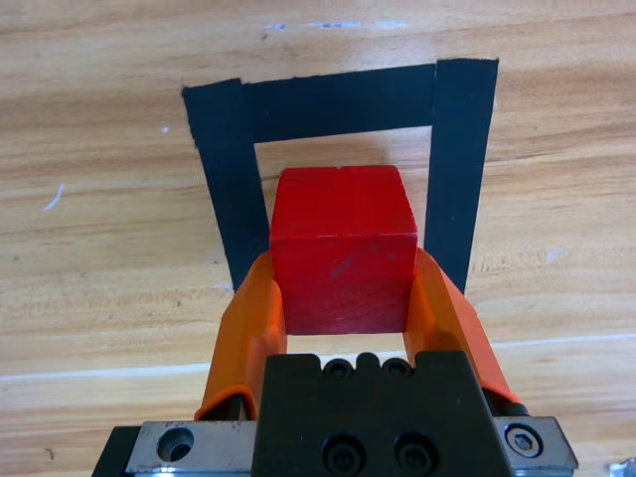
distance from the small bright red matte cube at x=344, y=248 to the surface at x=567, y=342 is roughly 152 millimetres
The estimated depth of the small bright red matte cube at x=344, y=248 from the camera is 104 millimetres.
The distance from the surface at x=160, y=460 to the surface at x=272, y=340 is 35 millimetres.
In the depth comparison of the surface at x=567, y=342 and the surface at x=528, y=87, the closer one is the surface at x=528, y=87.
